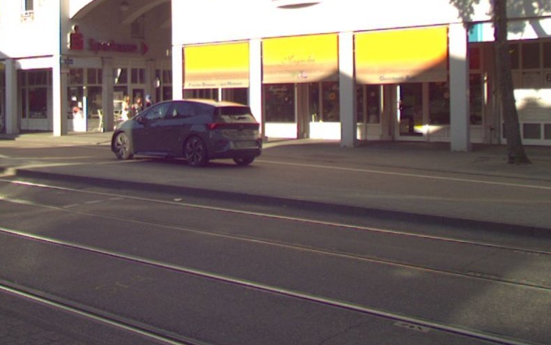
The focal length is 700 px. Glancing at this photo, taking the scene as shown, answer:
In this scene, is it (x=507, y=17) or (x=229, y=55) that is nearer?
(x=507, y=17)

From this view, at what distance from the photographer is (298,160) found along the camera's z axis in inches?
785

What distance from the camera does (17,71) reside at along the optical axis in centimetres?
3043

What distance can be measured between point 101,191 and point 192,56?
13.1m

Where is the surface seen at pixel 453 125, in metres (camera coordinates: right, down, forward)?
(5.52, -1.50, 23.46)

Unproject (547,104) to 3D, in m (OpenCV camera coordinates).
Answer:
(7.79, -2.00, 21.95)

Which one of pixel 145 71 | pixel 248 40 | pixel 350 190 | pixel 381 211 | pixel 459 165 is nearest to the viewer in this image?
pixel 381 211

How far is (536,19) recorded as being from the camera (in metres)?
21.6

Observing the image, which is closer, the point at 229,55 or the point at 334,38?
the point at 334,38

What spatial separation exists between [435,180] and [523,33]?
674 centimetres

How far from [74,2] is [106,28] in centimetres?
247

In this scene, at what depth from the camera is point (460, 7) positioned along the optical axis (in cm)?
1980

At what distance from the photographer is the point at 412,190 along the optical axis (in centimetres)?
1239

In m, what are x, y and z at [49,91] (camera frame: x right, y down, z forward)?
(-11.23, -3.83, 33.59)

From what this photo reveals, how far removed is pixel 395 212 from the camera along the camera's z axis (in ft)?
31.0

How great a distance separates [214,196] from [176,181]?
1868 mm

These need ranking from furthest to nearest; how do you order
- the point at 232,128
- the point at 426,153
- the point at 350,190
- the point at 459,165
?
the point at 426,153 → the point at 459,165 → the point at 232,128 → the point at 350,190

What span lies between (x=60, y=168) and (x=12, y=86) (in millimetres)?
17355

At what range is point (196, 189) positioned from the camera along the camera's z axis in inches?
447

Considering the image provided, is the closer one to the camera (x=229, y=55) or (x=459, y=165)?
(x=459, y=165)

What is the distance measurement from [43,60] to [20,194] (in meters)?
22.2

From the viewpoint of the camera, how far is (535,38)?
19081 millimetres

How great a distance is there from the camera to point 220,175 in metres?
14.3
